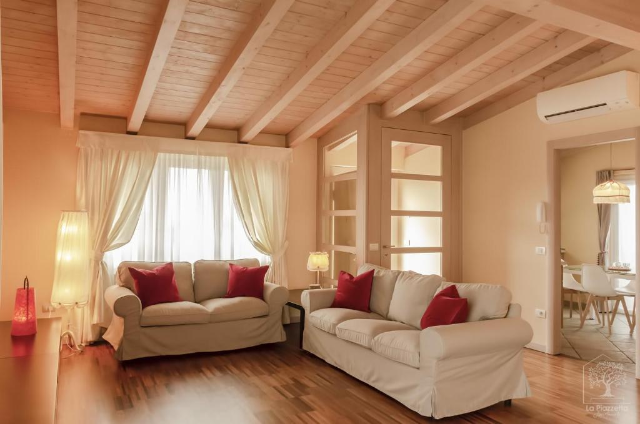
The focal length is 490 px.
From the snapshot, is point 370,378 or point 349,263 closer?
point 370,378

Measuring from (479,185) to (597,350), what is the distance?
217cm

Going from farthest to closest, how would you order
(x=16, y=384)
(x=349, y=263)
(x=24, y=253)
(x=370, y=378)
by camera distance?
(x=349, y=263), (x=24, y=253), (x=370, y=378), (x=16, y=384)

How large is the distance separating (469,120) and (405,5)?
265 cm

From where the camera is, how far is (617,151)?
6.85 meters

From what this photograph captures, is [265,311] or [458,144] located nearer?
[265,311]

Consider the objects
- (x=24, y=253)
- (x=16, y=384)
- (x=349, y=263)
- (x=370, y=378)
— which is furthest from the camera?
(x=349, y=263)

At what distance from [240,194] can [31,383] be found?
11.9 feet

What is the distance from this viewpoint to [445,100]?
5.52m

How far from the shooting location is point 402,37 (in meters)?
4.09

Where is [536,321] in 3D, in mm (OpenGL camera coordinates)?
(2284, -1160, -5137)

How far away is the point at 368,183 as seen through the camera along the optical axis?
18.0 feet

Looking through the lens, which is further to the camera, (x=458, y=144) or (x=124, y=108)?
(x=458, y=144)

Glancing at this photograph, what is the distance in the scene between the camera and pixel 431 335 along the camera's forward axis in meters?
3.25

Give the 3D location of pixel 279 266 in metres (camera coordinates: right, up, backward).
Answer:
(-0.52, -0.69, -6.15)

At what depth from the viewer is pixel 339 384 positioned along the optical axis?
3957mm

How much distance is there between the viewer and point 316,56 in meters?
4.09

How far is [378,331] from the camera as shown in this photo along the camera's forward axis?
3854 mm

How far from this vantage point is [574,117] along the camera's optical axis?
4676mm

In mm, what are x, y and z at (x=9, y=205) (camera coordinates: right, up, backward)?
(-3115, 69, -4879)

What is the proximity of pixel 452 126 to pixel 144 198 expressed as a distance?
3.75 metres

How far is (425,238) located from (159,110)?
11.1 feet

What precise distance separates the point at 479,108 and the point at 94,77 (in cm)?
422
